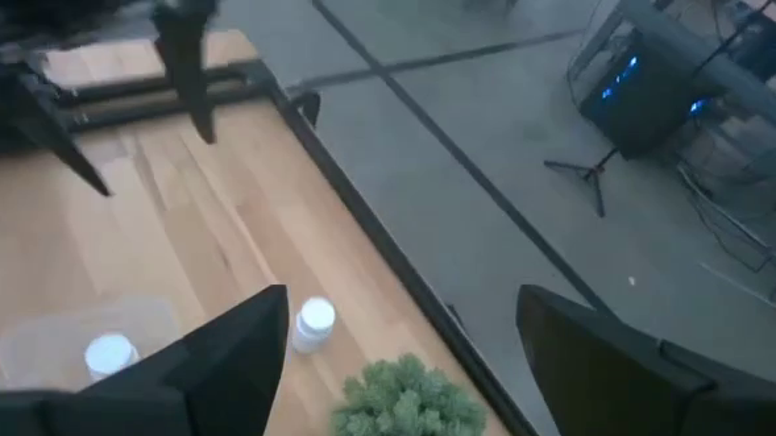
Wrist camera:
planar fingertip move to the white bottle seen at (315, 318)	Left: 5.2 cm; down: 18.1 cm
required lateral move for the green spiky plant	Right
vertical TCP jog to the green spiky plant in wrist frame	Down: 20.6 cm
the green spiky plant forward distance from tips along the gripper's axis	17.3 cm
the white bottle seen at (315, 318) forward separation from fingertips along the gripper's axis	28.9 cm
